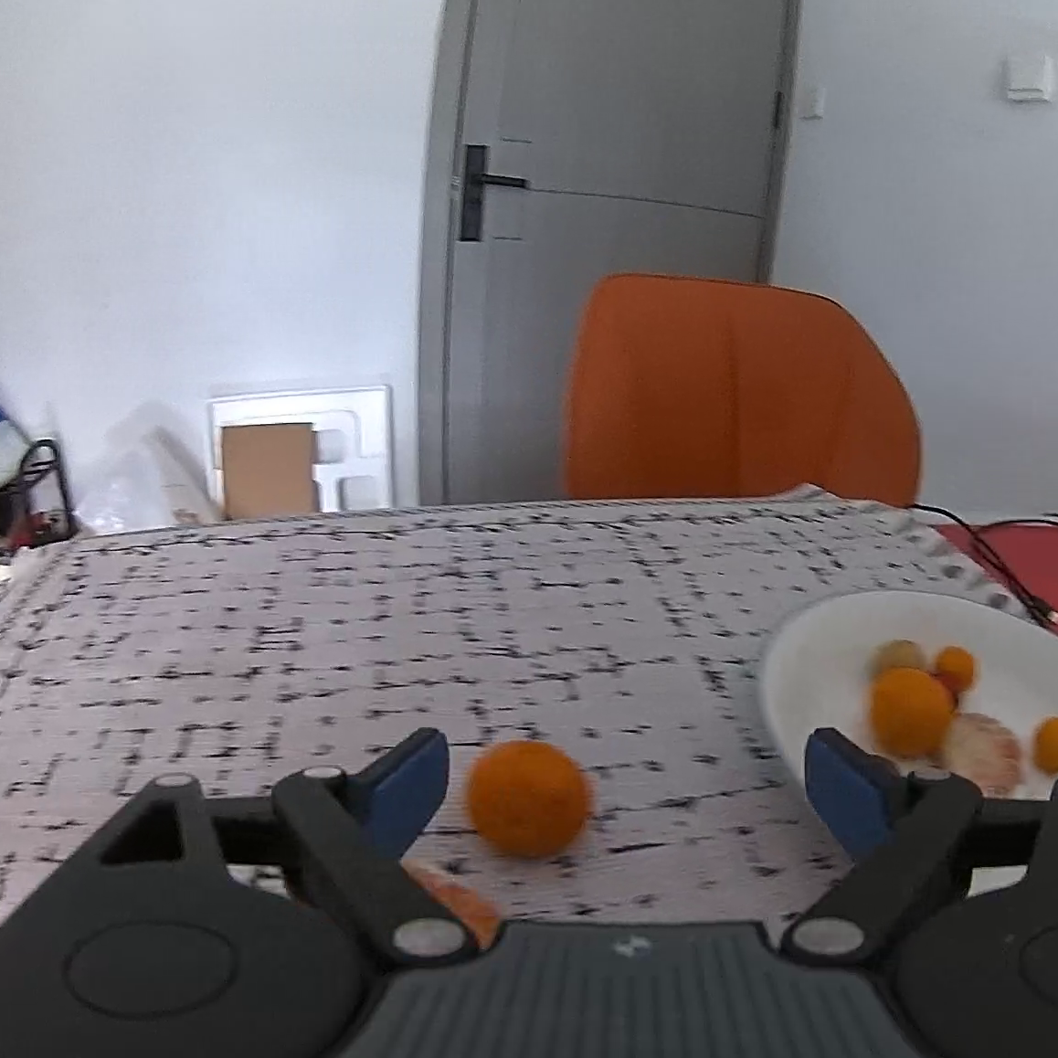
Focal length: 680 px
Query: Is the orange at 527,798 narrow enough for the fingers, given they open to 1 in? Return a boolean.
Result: false
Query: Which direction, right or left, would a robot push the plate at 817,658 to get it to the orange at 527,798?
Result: left
